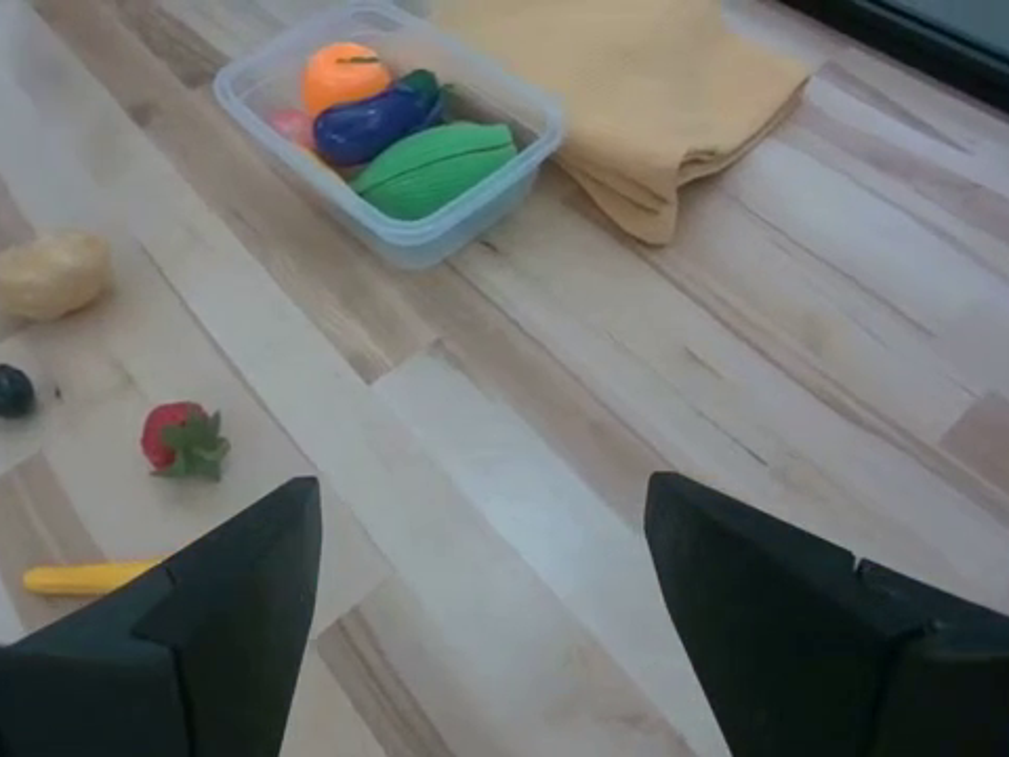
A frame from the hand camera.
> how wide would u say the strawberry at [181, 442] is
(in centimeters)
3.6 cm wide.
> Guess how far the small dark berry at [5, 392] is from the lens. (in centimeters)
It's 31.8 cm away.
